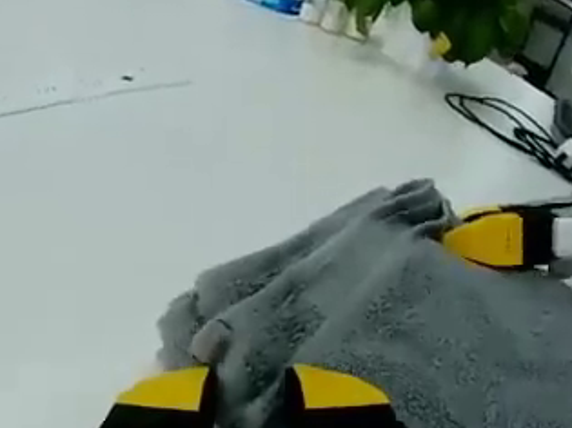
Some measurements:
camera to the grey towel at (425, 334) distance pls Close to 129 mm.
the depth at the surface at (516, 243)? It's roughly 182 mm from the lens.
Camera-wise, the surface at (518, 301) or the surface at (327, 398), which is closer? The surface at (327, 398) is nearer.
